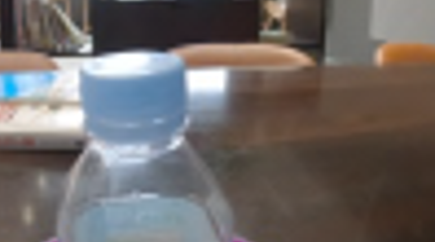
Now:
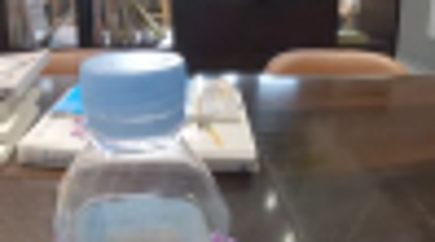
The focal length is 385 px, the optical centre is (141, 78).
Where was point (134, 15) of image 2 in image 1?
[54, 21]
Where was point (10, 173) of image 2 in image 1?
out of view
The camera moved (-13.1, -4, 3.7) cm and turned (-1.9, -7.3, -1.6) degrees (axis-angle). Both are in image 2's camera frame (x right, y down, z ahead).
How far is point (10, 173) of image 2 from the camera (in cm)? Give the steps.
Match in image 1: out of view, so can't triangulate
Depth by eye ≈ 43.1 cm
